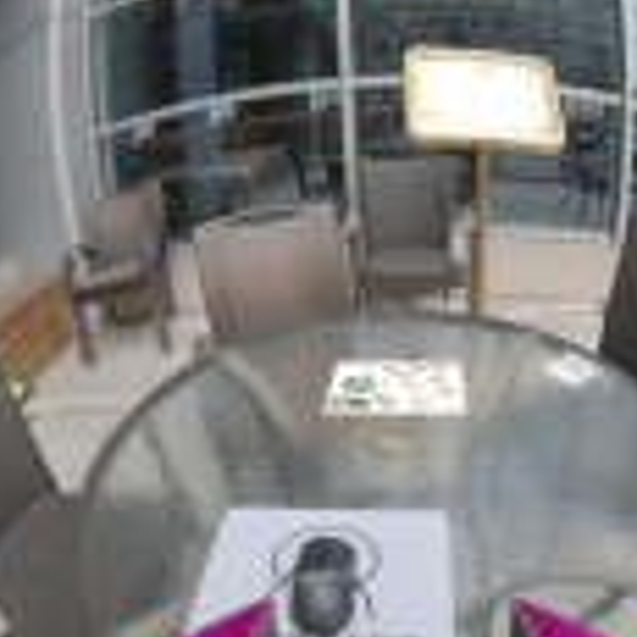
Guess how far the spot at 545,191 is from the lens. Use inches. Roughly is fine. 119
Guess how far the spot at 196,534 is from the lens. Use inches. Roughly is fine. 21
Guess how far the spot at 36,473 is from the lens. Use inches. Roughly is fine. 44
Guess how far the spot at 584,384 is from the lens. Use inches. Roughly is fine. 28
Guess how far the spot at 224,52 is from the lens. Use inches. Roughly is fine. 115
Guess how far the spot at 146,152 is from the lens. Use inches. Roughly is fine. 131
